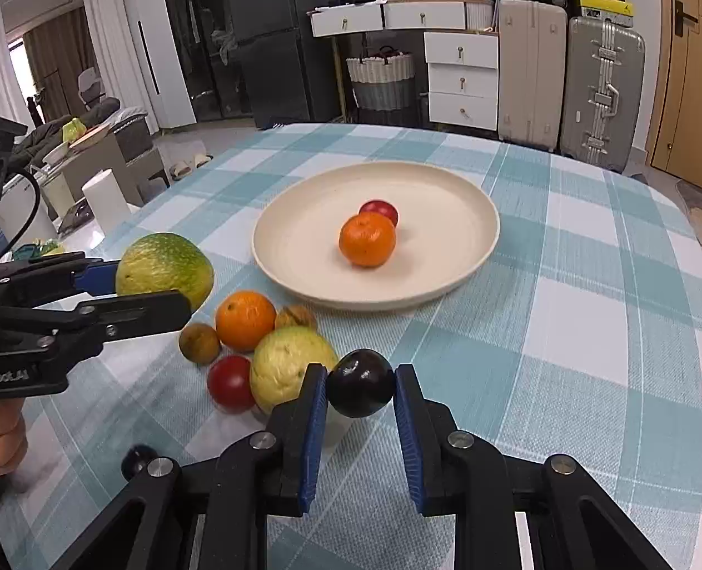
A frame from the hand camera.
* **distance to the mandarin @ (367, 239) minus distance to the dark plum @ (361, 383) (cm):** 13
* **more distant of the pale yellow-green fruit @ (290, 366) / the small brownish fruit @ (200, 343):** small brownish fruit
* **the cream plate @ (454, 193) distance from viewpoint (cm):** 32
* **camera range to the checked tabletop @ (593, 332) (cm):** 20
* **depth reading for the small red fruit @ (379, 208) (cm):** 28
* **pixel (508, 66) depth from viewpoint (cm):** 123
* **pixel (576, 52) distance to camera (cm):** 97
* **pixel (220, 220) compared to pixel (173, 130), nearer:** pixel (220, 220)
